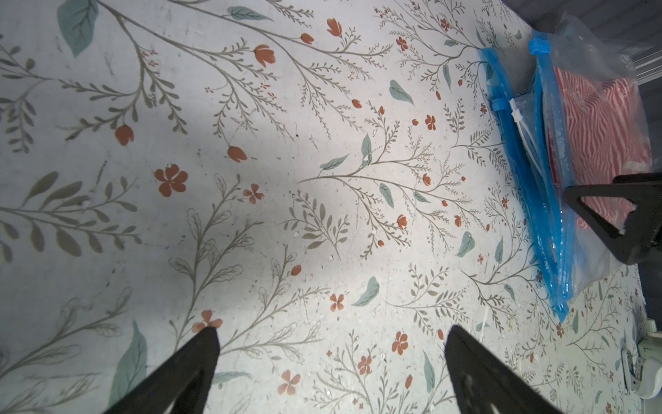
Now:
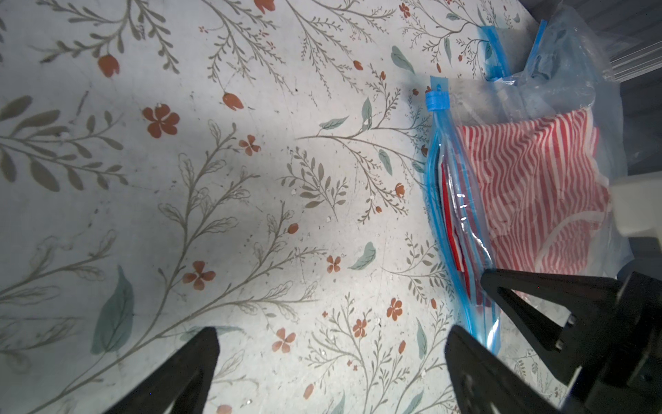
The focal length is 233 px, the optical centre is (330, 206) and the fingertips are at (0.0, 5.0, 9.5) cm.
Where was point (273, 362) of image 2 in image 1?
[279, 404]
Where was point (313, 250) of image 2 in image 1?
[316, 290]
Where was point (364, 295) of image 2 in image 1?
[369, 331]
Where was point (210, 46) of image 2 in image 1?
[215, 104]
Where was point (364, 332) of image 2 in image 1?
[370, 369]
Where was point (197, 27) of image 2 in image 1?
[203, 89]
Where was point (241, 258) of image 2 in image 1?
[246, 304]
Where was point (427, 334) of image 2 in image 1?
[435, 367]
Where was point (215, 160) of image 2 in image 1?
[221, 212]
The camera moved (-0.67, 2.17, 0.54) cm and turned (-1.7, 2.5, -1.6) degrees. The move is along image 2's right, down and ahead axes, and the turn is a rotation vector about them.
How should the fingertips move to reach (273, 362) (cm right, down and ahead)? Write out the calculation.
In image 1: (279, 404)
Lens distortion: small
Without the rotation = (279, 404) rotated by (1.7, -2.5, 1.6) degrees = (264, 393)
Disparity in y = 393 - 362 = 31 px
Pixels from centre = 393 - 206 = 187 px
Depth = (focal length * move down - pixels from centre * move ahead) / disparity = (233 * 2.17 - 187 * 0.54) / 31 = (505.61 - 100.98) / 31 = 404.63 / 31 = 13.1 cm
Right of the camera: about -3.2 cm
Down from the camera: about 8.2 cm
From the fingertips = (right, down, depth) - fingertips = (-3.2, 8.2, 13.1) - (0.0, 5.0, 9.5) = (-3.2, 3.2, 3.6) cm
If I closed now, would that point be between the fingertips? no
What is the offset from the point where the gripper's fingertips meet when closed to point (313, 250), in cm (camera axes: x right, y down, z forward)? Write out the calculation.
In image 1: (316, 290)
Lens distortion: small, but non-square pixels can throw off triangulation
Depth by eye: about 15.8 cm
Right of the camera: about -1.2 cm
Down from the camera: about 2.8 cm
From the fingertips = (right, down, depth) - fingertips = (-1.2, 2.8, 15.8) - (0.0, 5.0, 9.5) = (-1.2, -2.2, 6.3) cm
If I closed now, would that point be between the fingertips? no
